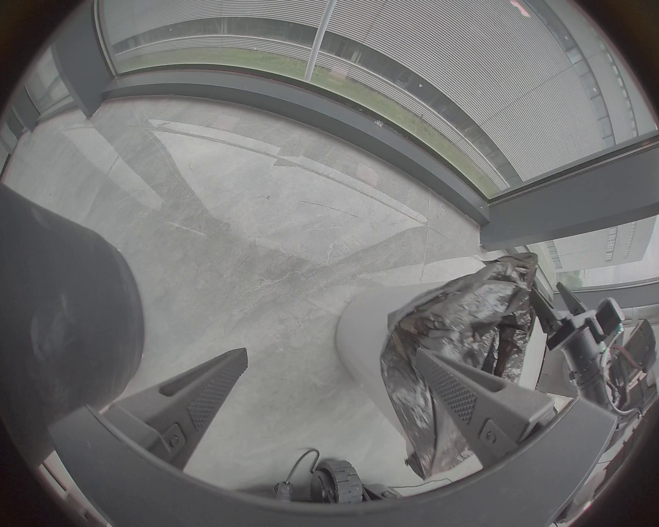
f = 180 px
The z-distance from the camera to point <407, 274> is 0.376 meters.
Judging by eye, point <311, 269> is 0.316 meters from the camera.
The estimated depth of point <229, 169> from the camera is 0.285 meters.
Going straight from point <313, 310> to point <291, 293> covers 0.049 meters.
The vector from point <229, 169> to point <178, 338> has a length of 0.319 meters.
The z-distance from the camera to point <178, 338> is 0.234 meters.
The Euclidean distance from point <407, 274> to point <311, 269> measures 0.214 meters.
